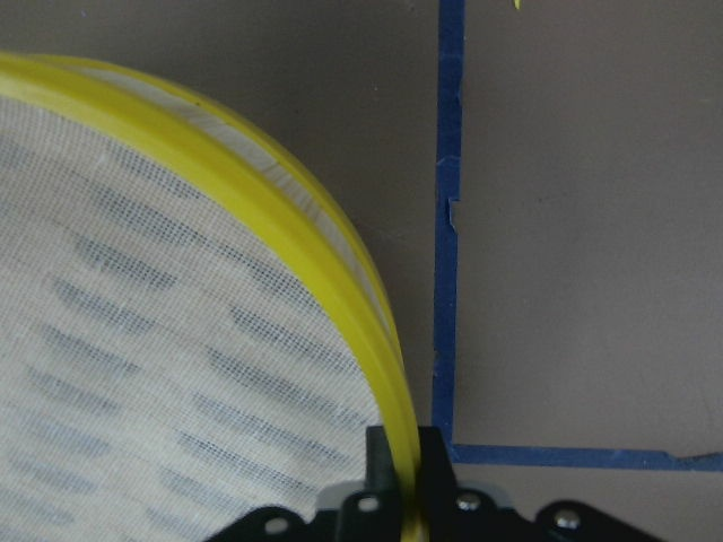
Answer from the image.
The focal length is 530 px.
Looking through the camera, the spot at (698, 274) is about 8.8 inches away.
By my estimate, the spot at (249, 473) is 6.9 inches from the camera.
The camera is separated from the spot at (306, 265) by 4.6 inches.
In this image, the depth of the spot at (685, 320) is roughly 9.0 inches.
The camera sees the spot at (321, 247) at a depth of 4.7 inches.
In this image, the depth of the spot at (25, 422) is roughly 6.8 inches.
Between the spot at (513, 123) and the spot at (25, 422), the distance is 8.3 inches.
The scene depth at the spot at (513, 123) is 8.5 inches.
